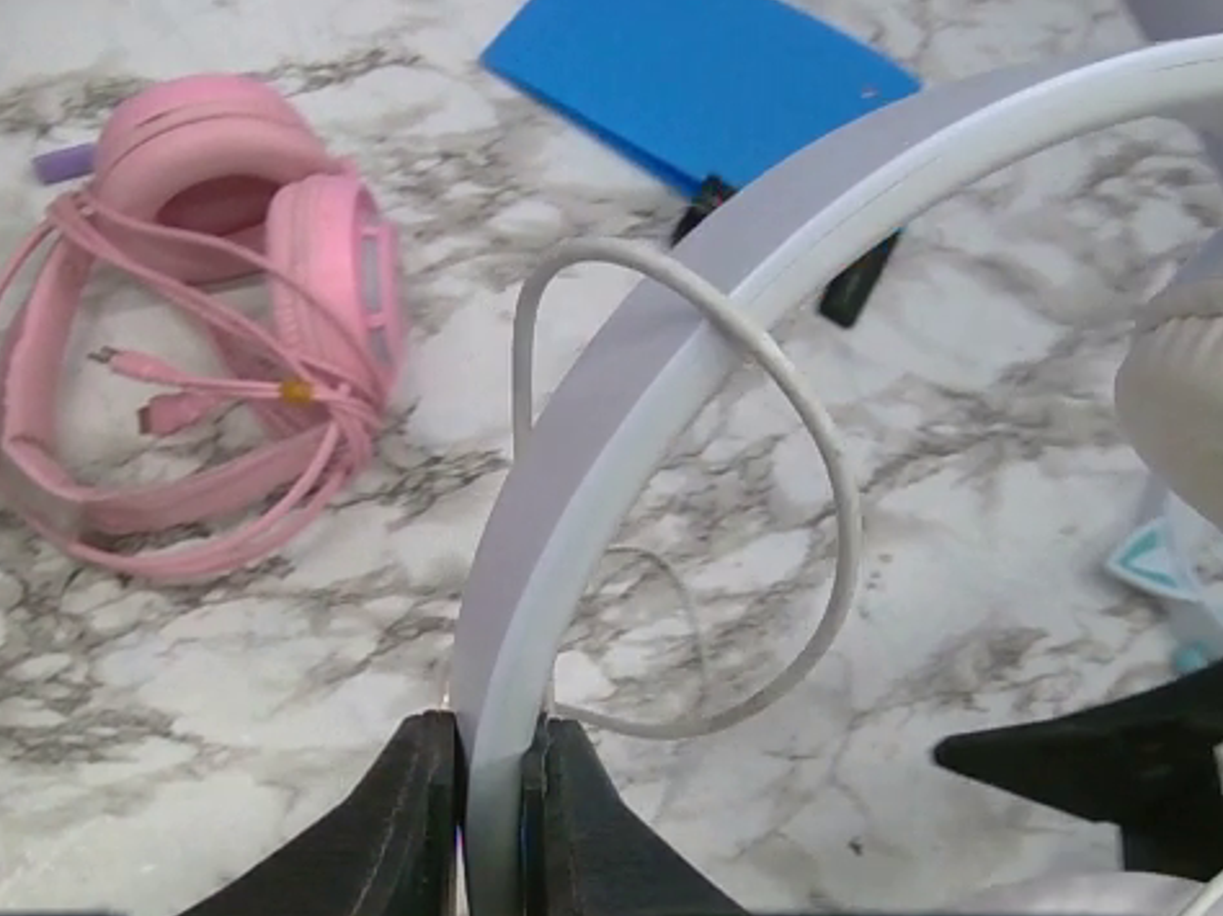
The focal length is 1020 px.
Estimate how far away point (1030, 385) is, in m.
0.60
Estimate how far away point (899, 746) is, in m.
0.52
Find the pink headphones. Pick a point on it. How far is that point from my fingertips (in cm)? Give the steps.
Where the fingertips would meet: at (499, 739), depth ≈ 14.9 cm
Pink headphones: at (212, 187), depth ≈ 44.2 cm
Forward = object depth - fingertip depth = 44.2 - 14.9 = 29.3 cm
Right of the fingertips ≈ -13.9 cm
Down from the fingertips ≈ -20.5 cm
Straight-line distance = sqrt(forward^2 + right^2 + down^2) = sqrt(29.3^2 + (-13.9)^2 + (-20.5)^2) = 38.4 cm
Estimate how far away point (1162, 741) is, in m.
0.34
